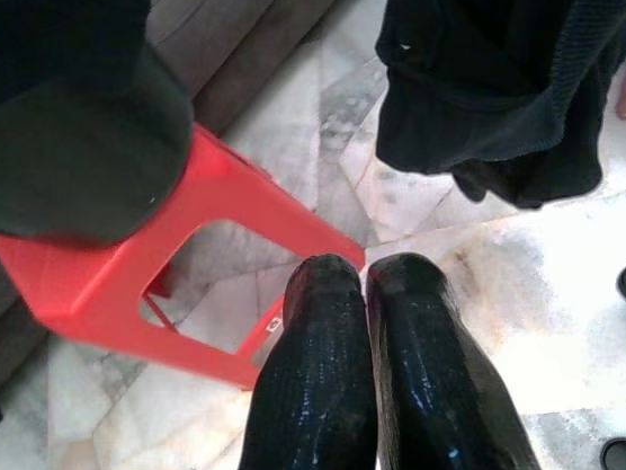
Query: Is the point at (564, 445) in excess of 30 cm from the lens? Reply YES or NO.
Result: YES
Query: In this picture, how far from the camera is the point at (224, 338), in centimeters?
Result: Somewhere near 86.8 cm.
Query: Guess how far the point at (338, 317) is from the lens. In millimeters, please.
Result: The point at (338, 317) sits about 69 mm away.
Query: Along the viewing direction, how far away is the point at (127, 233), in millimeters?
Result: About 469 mm from the camera.
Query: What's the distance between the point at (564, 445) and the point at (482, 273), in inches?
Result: About 10.5 in apart.
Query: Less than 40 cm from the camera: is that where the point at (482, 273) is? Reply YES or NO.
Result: NO
